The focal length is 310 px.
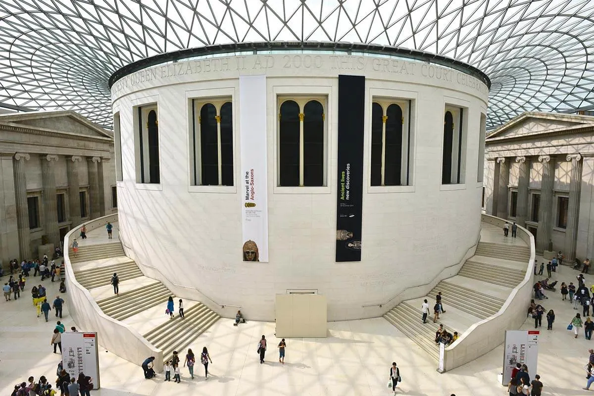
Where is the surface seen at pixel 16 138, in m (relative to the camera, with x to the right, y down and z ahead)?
(-26.22, -5.53, 29.22)

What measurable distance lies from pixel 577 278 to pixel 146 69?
1369 inches

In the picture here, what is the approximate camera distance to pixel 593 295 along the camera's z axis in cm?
2158

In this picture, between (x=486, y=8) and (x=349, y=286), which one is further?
(x=486, y=8)

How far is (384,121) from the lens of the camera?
64.6 ft

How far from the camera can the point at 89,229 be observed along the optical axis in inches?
1222

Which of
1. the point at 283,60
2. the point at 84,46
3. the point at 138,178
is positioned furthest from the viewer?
the point at 84,46

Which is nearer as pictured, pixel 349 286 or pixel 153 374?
pixel 153 374

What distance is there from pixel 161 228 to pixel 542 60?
140 feet

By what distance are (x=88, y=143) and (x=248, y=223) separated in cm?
3142

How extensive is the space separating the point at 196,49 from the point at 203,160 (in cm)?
678

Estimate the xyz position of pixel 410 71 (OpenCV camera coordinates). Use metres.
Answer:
(6.87, -7.71, 18.97)

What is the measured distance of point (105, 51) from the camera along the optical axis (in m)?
31.4

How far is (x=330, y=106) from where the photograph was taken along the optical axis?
18031 mm

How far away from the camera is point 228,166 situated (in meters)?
19.8

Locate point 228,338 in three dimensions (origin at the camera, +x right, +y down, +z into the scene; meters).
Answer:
(-3.73, 7.65, 16.98)

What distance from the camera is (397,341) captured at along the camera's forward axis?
655 inches

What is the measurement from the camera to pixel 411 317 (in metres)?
18.4

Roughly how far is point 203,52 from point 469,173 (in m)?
20.4

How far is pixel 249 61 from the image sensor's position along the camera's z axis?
1784cm

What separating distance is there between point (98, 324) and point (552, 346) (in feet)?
77.5

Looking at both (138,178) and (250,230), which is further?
(138,178)

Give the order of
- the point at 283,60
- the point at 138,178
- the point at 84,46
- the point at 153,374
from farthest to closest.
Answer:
the point at 84,46
the point at 138,178
the point at 283,60
the point at 153,374
